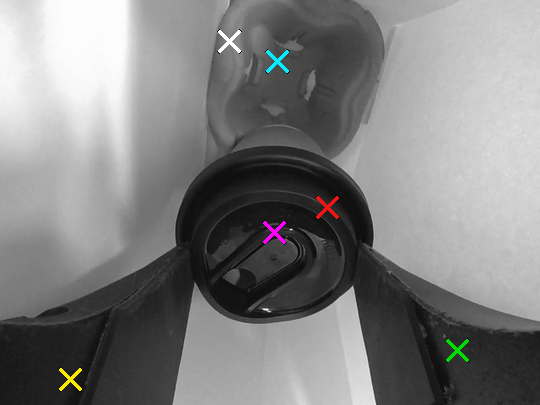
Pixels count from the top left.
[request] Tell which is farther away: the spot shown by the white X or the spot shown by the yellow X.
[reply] The spot shown by the white X
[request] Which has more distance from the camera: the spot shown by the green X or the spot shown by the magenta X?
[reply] The spot shown by the magenta X
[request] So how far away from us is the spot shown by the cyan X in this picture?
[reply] 20.6 cm
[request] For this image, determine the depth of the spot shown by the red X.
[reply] 12.1 cm
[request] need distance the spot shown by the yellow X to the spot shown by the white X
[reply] 18.0 cm
